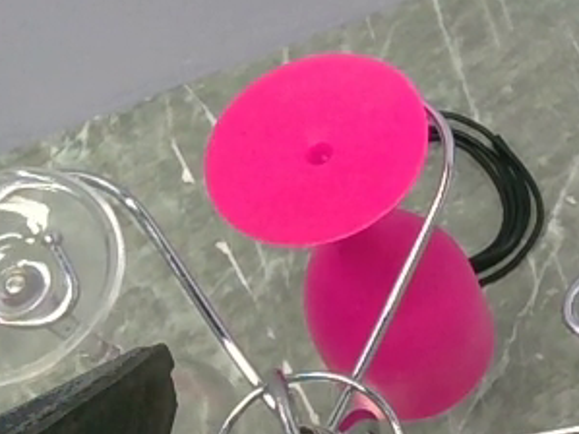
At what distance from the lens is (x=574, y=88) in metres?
0.708

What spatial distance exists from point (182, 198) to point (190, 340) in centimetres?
12.3

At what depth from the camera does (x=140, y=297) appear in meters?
0.644

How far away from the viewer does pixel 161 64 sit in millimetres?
730

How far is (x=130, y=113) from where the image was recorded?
0.739 m

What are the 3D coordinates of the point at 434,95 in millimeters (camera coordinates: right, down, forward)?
(127, -104, 719)

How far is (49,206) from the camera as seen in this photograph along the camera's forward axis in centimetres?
26.7

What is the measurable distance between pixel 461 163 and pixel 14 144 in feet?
1.190

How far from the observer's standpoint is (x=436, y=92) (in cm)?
72.0

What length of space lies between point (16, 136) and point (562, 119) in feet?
1.471

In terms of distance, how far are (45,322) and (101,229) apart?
0.103ft

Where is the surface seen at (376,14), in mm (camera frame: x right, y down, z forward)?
(82, -184, 775)

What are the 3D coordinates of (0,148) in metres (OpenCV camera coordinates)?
(-0.226, -0.054, 0.729)

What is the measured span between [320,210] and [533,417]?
0.362m

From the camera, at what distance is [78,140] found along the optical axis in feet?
2.393

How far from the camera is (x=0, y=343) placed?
24.7 centimetres

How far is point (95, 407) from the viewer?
0.406 feet

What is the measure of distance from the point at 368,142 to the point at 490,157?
1.357 feet
